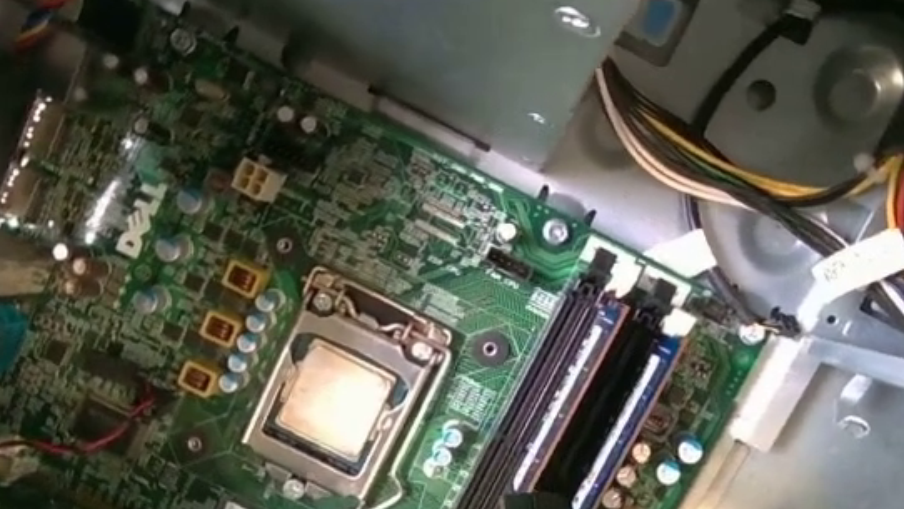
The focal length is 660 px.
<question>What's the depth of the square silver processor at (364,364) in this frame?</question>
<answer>Estimated at 0.215 m.</answer>
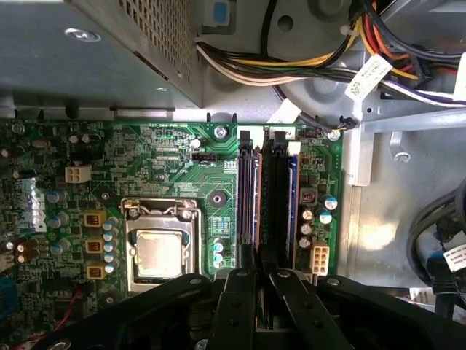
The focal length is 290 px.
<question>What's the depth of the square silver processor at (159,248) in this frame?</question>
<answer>Estimated at 0.191 m.</answer>
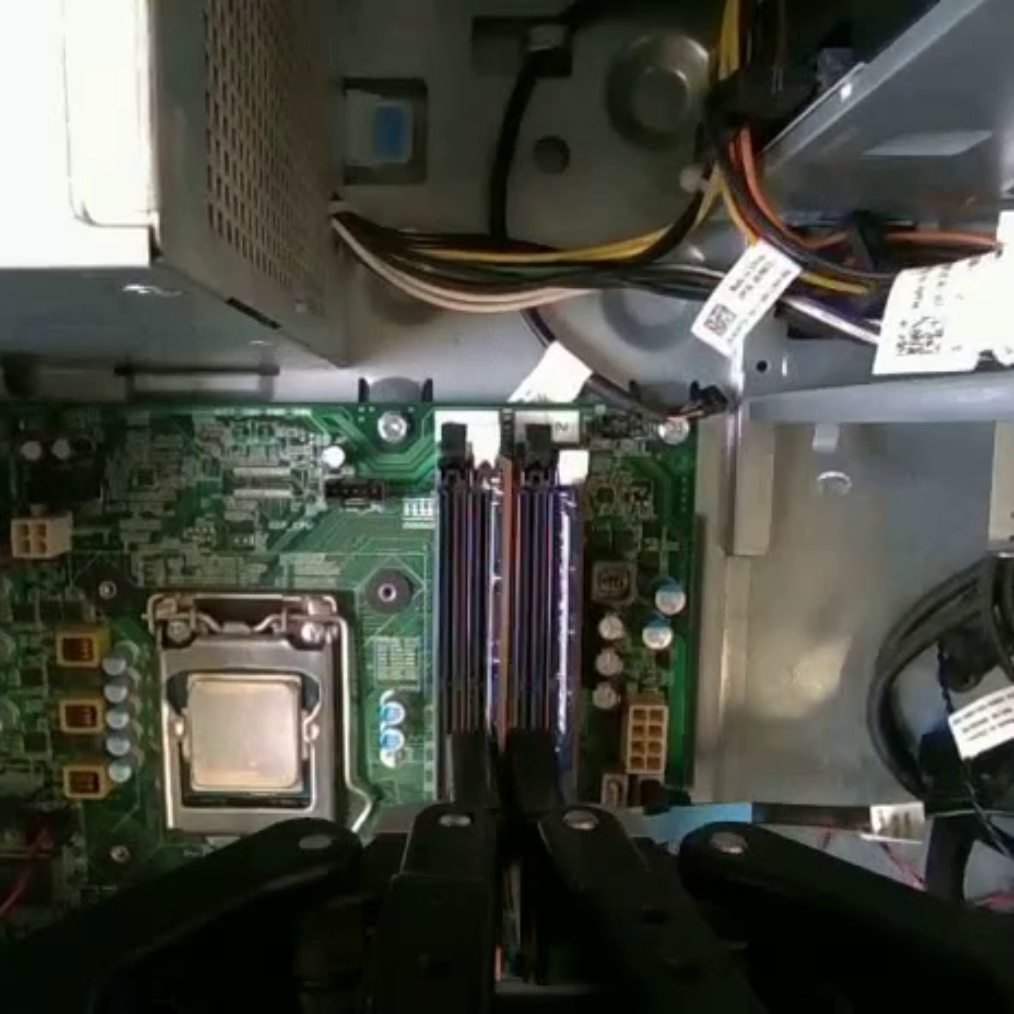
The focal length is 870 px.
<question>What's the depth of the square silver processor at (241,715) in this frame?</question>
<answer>Estimated at 0.229 m.</answer>
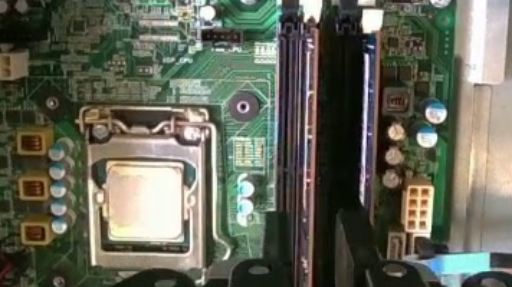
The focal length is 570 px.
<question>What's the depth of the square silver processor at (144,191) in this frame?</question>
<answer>Estimated at 0.221 m.</answer>
